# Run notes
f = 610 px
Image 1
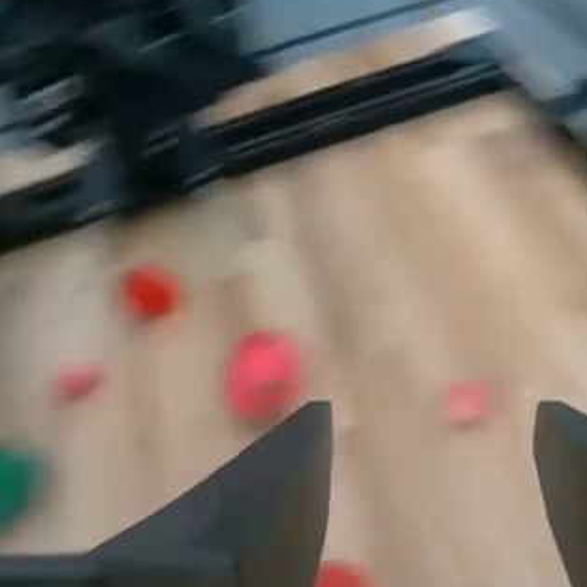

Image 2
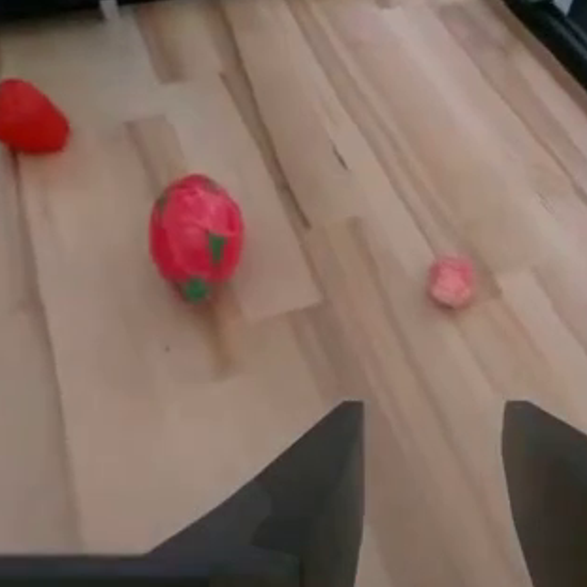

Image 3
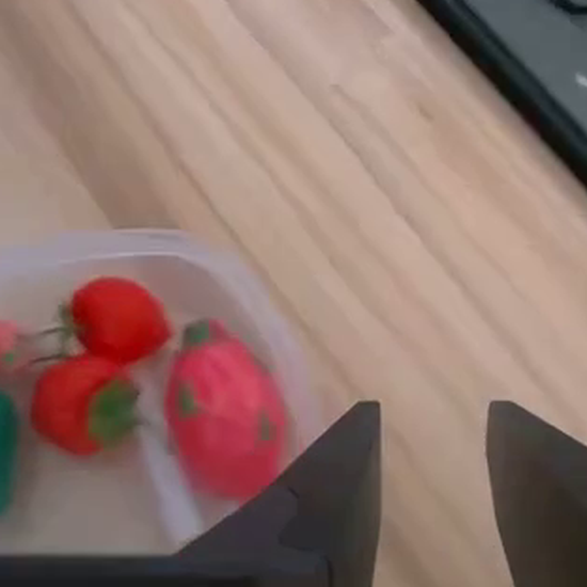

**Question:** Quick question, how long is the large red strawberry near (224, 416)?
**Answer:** Approx. 2.8 inches

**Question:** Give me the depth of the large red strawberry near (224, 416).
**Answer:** Approx. 9.6 inches

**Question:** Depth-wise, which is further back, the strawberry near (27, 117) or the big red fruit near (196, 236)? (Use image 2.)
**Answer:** The strawberry

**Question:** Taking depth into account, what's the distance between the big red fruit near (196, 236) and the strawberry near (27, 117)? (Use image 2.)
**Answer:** Approx. 6.0 inches

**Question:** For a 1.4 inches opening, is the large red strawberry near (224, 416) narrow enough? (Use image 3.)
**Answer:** No

